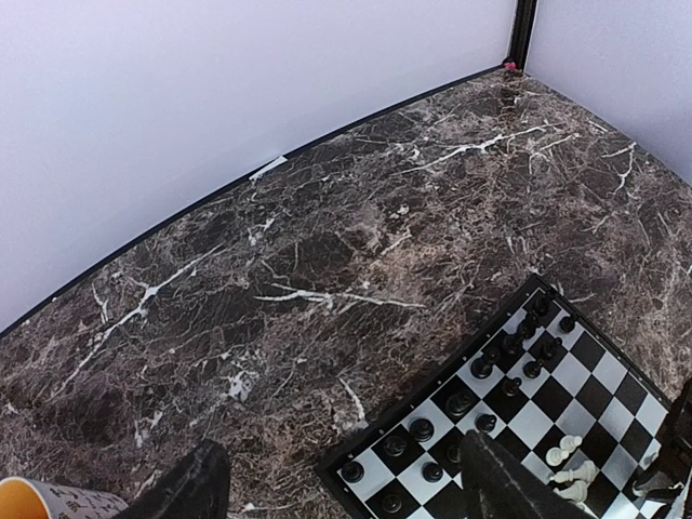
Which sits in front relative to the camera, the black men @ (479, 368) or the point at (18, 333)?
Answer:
The black men @ (479, 368).
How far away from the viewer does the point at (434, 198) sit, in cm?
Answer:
43.2 cm.
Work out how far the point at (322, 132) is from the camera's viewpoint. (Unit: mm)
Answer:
542 mm.
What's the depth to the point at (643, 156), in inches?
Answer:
18.0 in.
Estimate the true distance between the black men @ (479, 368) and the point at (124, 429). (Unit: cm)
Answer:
34.0 cm.
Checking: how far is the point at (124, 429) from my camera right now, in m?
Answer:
0.302 m.
